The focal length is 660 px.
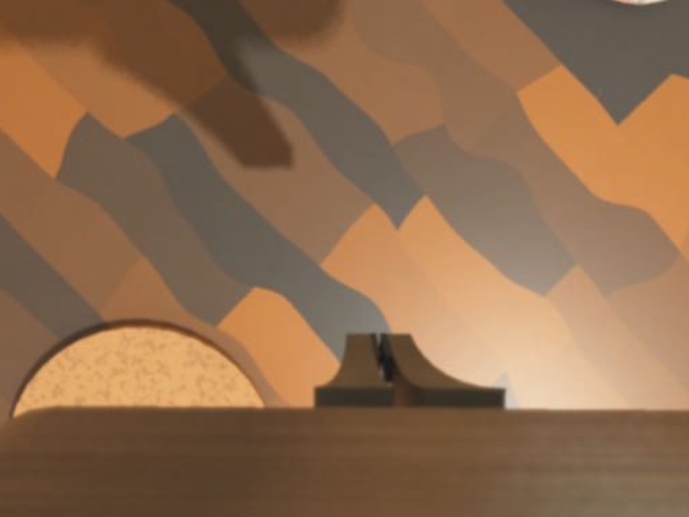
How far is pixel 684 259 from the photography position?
0.234 meters

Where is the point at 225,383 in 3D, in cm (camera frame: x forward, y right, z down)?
(23.3, -4.1, 4.3)

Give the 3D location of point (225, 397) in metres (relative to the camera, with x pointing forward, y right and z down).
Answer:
(0.233, -0.041, 0.048)

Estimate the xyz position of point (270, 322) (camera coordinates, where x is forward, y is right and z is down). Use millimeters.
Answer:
(233, -26, 22)

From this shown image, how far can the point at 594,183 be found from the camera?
0.228 meters

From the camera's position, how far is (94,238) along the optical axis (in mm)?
226

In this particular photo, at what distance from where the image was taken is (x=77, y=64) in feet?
0.706

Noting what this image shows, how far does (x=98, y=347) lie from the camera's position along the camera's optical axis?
229mm

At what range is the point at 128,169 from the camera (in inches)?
8.74

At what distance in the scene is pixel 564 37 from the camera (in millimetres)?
219

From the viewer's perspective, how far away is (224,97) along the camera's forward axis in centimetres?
21.9

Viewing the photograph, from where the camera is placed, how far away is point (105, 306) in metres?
0.230
